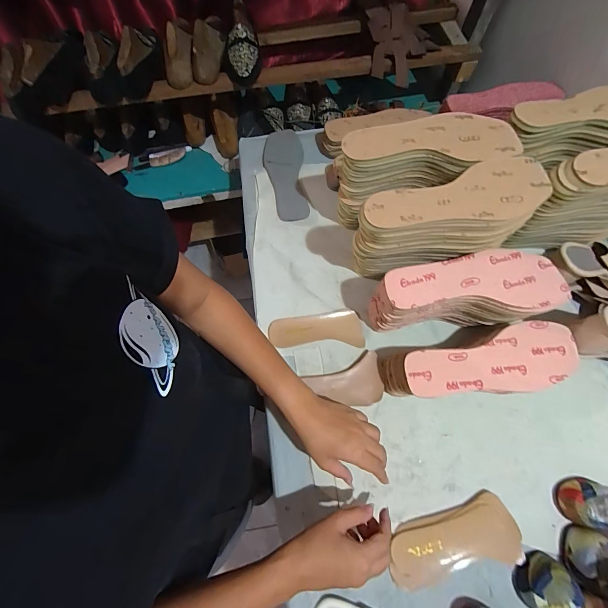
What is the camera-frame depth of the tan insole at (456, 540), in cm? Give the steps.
Edge pixels: (389, 568), (521, 536)
Physical size across the line of sight ≈ 17.8 cm
Size in the image = √((521 - 389)² + (568 - 536)²) = 136 px
Focal length ≈ 310 px
Distance from the camera = focal length × physical size / size in the image = 310 × 17.8 / 136 = 40.6 cm
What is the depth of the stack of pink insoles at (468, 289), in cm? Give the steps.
Edge pixels: (368, 304), (569, 287)
Physical size across the line of sight ≈ 30.4 cm
Size in the image = √((569 - 368)² + (304 - 287)²) = 202 px
Distance from the camera = focal length × physical size / size in the image = 310 × 30.4 / 202 = 46.7 cm
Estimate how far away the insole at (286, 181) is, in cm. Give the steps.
Edge pixels: (280, 130), (289, 222)
Physical size across the line of sight ≈ 19.6 cm
Size in the image = √((289 - 280)² + (222 - 130)²) = 92 px
Distance from the camera = focal length × physical size / size in the image = 310 × 19.6 / 92 = 66.0 cm
